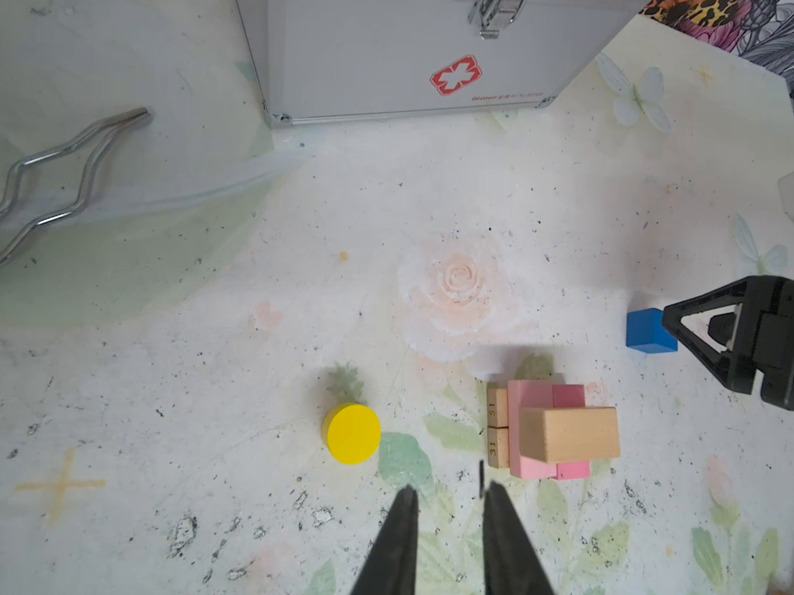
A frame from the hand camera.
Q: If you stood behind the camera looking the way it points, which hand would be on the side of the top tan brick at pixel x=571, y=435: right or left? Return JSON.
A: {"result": "right"}
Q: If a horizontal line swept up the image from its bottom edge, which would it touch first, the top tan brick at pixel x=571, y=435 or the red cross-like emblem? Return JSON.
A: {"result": "the top tan brick"}
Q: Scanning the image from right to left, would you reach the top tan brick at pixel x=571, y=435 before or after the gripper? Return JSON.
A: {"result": "before"}
